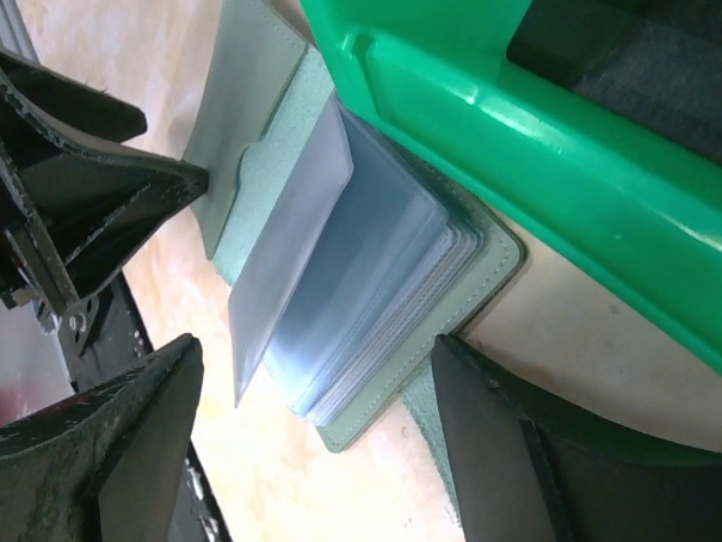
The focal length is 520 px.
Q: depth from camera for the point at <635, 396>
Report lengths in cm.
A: around 12 cm
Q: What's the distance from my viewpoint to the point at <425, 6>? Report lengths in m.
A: around 0.11 m
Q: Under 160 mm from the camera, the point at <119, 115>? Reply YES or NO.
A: NO
